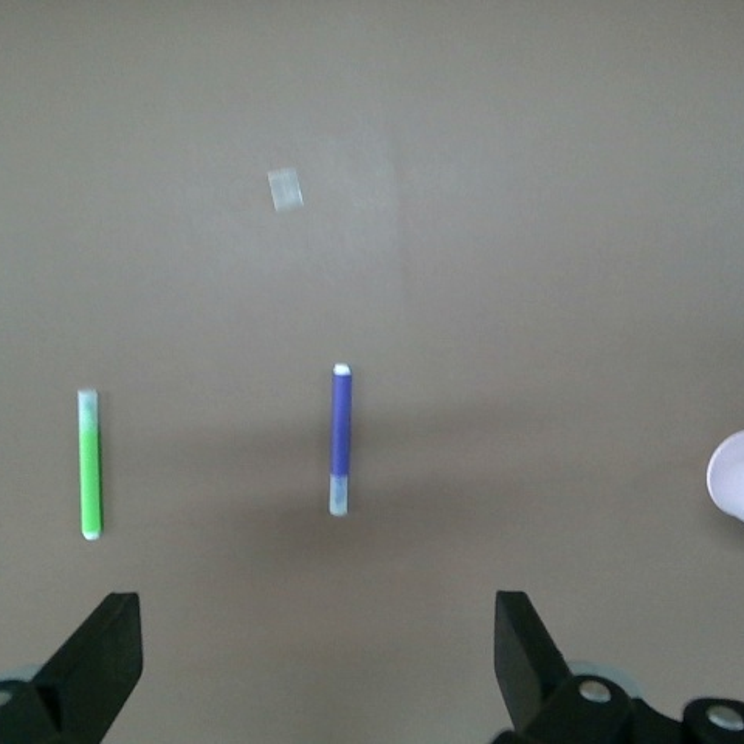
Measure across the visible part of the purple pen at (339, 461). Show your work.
Physical span ~ 13.5 cm
Endpoints: (338, 515), (342, 365)
Span in the image = sqrt((342 - 338)**2 + (515 - 365)**2) = 150 px
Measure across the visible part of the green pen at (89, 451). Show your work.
Physical span ~ 13.5 cm
Endpoints: (87, 389), (92, 539)
Span in the image = sqrt((92 - 87)**2 + (539 - 389)**2) = 150 px
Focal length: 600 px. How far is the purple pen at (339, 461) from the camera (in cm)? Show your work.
Distance from the camera = focal length * physical span / span in the image = 600 * 13.5 / 150 = 54.0 cm
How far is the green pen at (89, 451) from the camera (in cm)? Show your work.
Distance from the camera = focal length * physical span / span in the image = 600 * 13.5 / 150 = 54.0 cm
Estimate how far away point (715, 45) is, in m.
0.493
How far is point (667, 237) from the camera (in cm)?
51.4
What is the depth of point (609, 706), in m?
0.100
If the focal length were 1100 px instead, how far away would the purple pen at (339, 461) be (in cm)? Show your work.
Distance from the camera = focal length * physical span / span in the image = 1100 * 13.5 / 150 = 99.0 cm
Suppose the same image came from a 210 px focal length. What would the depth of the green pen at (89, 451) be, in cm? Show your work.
Distance from the camera = focal length * physical span / span in the image = 210 * 13.5 / 150 = 18.9 cm
